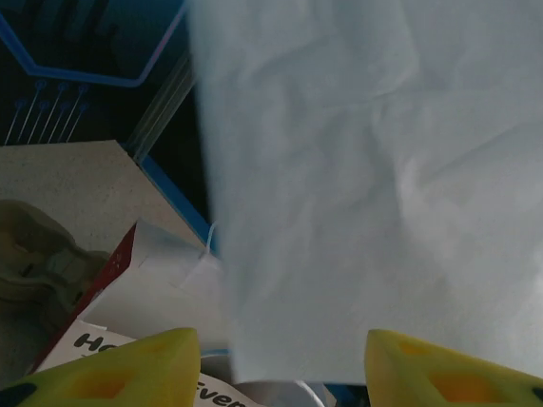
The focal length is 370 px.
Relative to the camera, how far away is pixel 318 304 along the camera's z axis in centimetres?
17.4

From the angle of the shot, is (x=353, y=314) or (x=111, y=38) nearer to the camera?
(x=353, y=314)

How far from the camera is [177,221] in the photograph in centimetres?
75.7

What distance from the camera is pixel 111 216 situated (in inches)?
25.64

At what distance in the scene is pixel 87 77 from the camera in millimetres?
621

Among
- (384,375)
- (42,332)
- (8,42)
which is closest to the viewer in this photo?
(384,375)

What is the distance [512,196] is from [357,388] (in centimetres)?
69.0

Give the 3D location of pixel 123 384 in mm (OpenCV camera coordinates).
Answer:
(-28, 34, 69)

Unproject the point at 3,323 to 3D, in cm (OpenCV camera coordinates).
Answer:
(-31.2, 14.0, 42.8)

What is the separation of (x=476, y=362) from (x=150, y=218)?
0.697 m

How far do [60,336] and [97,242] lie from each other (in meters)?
0.374

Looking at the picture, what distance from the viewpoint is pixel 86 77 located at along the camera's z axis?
0.619 m

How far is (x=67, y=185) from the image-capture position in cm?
63.2

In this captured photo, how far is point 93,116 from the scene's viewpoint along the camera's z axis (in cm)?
70.3

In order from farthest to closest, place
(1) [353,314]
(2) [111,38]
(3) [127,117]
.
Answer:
(3) [127,117] → (2) [111,38] → (1) [353,314]

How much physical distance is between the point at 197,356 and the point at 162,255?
22.9cm

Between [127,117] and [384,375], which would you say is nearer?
[384,375]

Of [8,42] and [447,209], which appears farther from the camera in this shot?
[8,42]

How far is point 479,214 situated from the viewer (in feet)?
0.574

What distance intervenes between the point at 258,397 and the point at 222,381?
0.101 feet

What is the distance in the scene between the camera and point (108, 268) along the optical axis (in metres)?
0.301

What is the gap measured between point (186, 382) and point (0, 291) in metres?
0.397

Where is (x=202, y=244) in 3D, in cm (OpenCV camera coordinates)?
(-14.2, 8.5, 76.1)
